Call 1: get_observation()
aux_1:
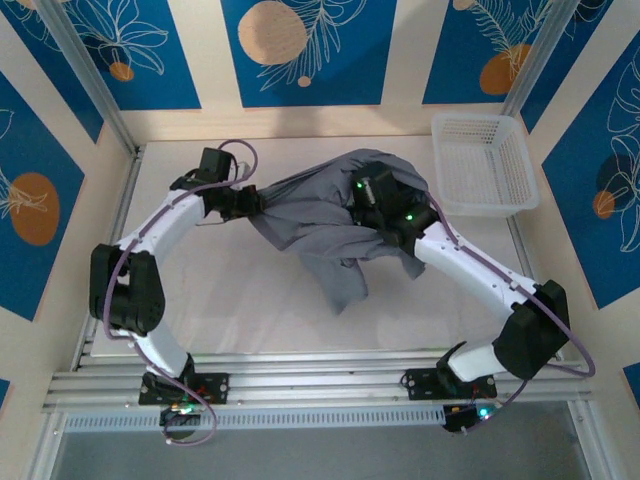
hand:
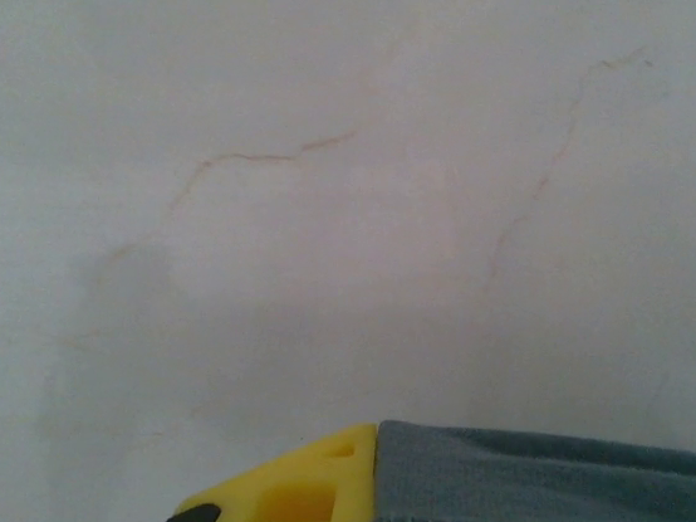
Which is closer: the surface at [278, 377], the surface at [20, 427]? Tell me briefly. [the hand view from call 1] The surface at [20, 427], it seems.
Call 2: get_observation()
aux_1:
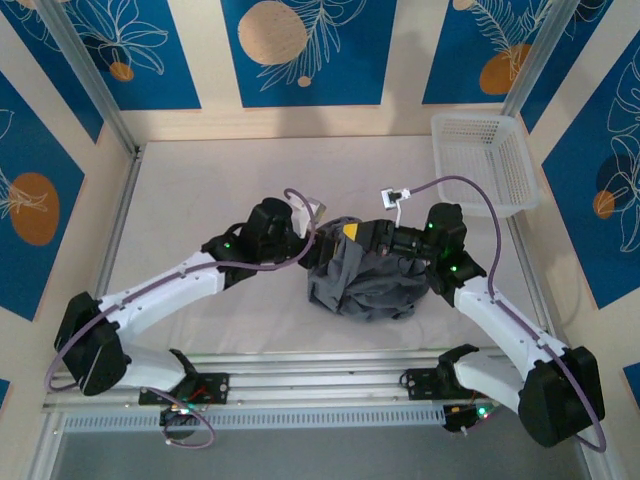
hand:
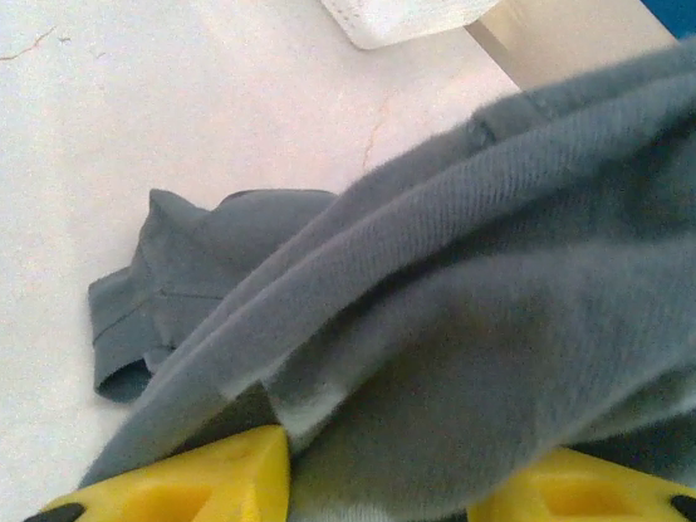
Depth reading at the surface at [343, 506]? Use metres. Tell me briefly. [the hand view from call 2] About 0.079 m.
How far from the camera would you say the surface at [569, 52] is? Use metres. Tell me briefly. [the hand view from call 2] 0.569 m.
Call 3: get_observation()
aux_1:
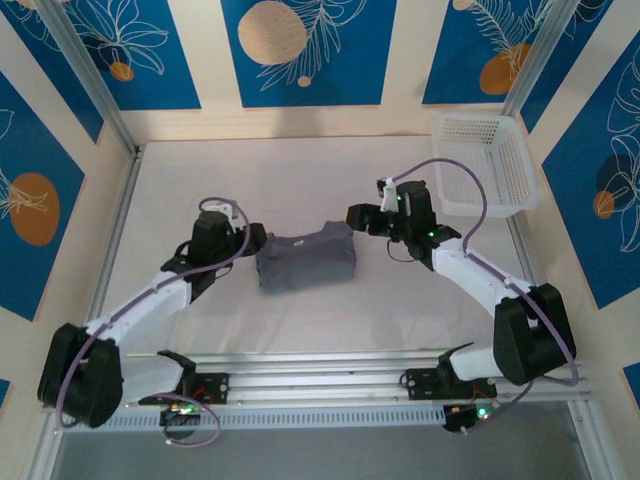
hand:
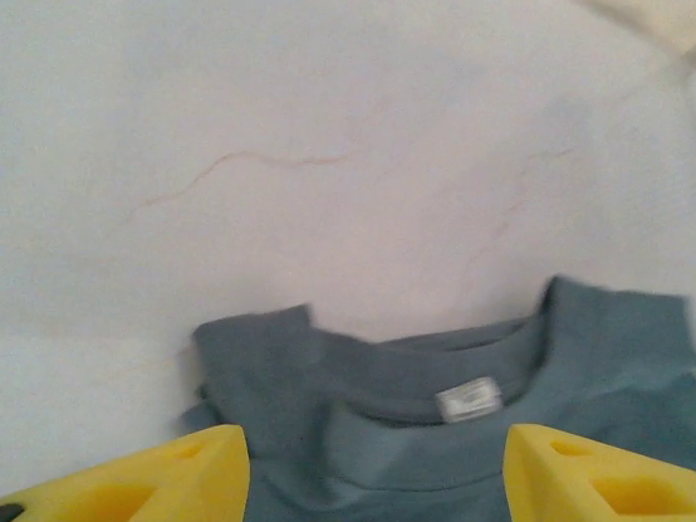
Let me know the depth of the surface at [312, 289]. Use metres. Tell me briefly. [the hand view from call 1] Around 0.223 m.
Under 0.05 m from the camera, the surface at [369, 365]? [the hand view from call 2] No.
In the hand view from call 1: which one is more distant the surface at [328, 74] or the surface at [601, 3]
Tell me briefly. It would be the surface at [601, 3].
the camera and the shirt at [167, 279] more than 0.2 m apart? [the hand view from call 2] Yes.
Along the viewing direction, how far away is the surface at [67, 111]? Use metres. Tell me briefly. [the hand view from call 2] 0.327 m or so.
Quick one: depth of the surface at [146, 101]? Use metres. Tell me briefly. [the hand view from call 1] That's 0.197 m.
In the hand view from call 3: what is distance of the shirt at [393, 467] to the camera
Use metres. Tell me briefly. Roughly 0.195 m from the viewpoint.
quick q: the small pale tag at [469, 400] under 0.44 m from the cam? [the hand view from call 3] Yes.
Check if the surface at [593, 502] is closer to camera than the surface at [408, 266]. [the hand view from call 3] Yes.
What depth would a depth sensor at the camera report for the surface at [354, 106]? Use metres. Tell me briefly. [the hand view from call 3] About 0.315 m.
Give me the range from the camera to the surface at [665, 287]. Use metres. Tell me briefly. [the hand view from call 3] Its depth is about 0.400 m.
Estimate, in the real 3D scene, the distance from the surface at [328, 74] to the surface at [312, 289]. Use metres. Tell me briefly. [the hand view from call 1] That's roughly 0.099 m.
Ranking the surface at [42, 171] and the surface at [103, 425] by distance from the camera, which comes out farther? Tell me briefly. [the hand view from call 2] It's the surface at [42, 171].
